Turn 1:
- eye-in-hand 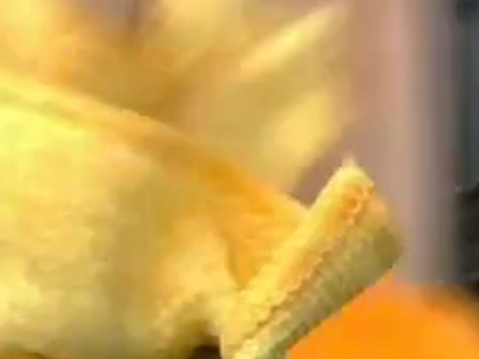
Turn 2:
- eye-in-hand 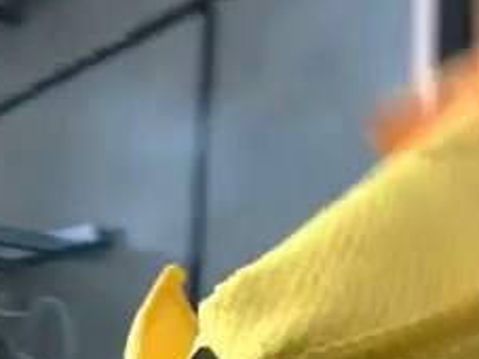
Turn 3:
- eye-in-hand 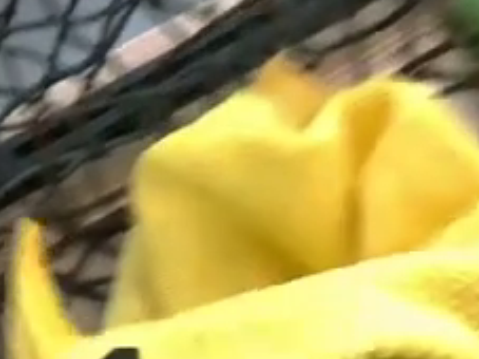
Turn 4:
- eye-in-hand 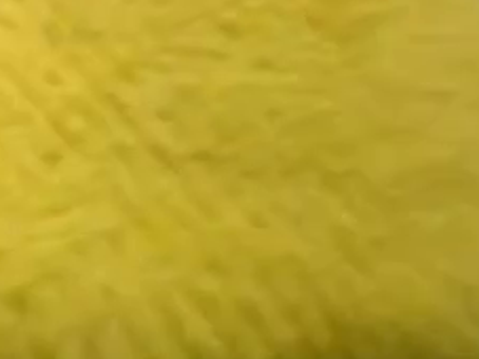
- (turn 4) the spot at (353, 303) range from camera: 6 centimetres.
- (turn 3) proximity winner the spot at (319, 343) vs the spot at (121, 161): The spot at (319, 343).
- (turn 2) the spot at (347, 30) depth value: 176 centimetres.
